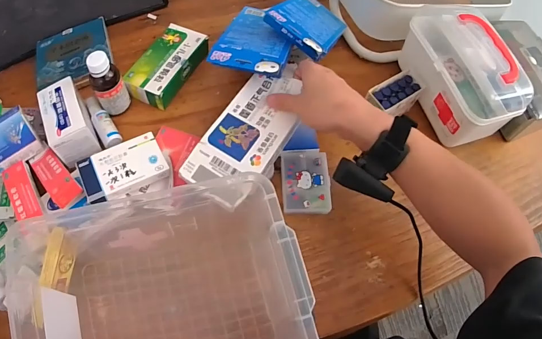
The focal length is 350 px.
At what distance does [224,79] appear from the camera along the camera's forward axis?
559mm

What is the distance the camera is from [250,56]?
0.445 meters

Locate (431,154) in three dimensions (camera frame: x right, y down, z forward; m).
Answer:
(0.167, -0.013, 0.335)

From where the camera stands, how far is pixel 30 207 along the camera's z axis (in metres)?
0.379

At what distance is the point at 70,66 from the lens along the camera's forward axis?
0.504 metres

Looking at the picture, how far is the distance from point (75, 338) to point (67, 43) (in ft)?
1.612

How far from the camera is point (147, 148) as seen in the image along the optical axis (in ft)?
1.468

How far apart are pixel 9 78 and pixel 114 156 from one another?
35.8 cm

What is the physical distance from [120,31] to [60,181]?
1.123 feet

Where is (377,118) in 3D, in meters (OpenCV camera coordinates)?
(0.113, -0.053, 0.354)

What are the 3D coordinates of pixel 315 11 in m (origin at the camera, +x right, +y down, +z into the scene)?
(0.080, -0.266, 0.548)

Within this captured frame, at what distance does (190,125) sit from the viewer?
501 millimetres

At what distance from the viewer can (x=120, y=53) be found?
0.561m

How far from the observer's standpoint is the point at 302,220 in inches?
18.16

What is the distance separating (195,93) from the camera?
537 millimetres

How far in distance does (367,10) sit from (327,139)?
10.25 inches
